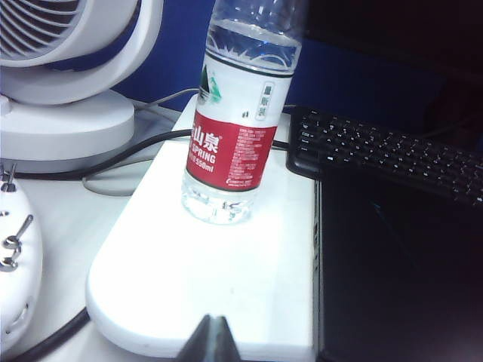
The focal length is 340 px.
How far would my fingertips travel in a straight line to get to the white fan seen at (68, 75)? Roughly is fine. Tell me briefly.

Estimated at 389 millimeters.

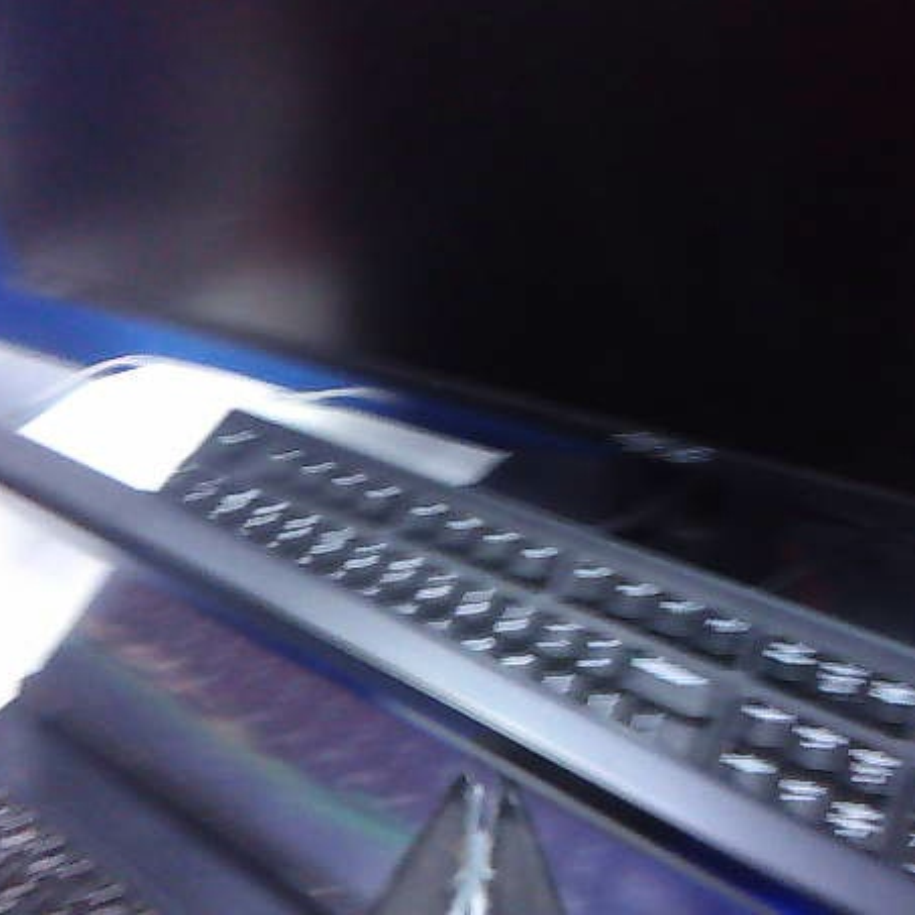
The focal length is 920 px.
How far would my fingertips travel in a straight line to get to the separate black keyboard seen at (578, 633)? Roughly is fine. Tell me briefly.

Estimated at 281 millimeters.

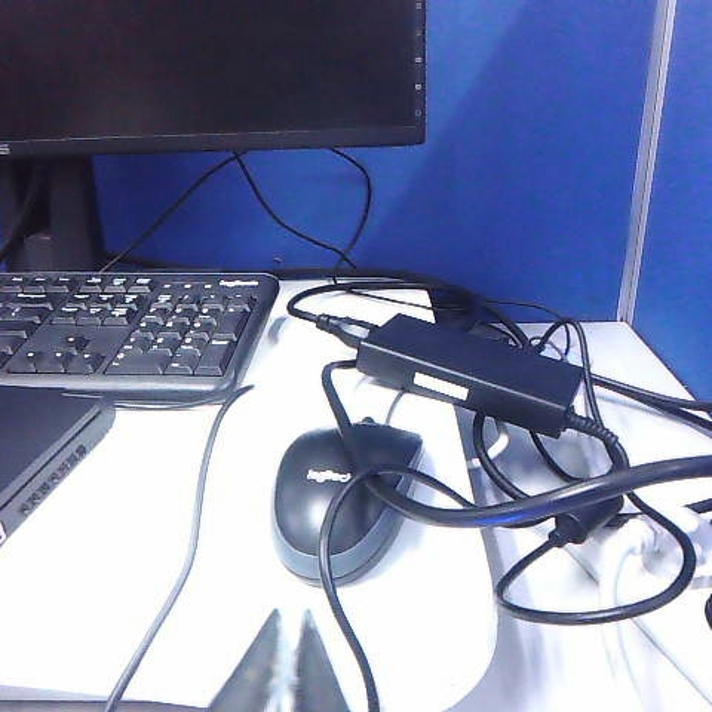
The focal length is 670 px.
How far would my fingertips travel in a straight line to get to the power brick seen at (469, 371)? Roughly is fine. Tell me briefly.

Estimated at 320 millimeters.

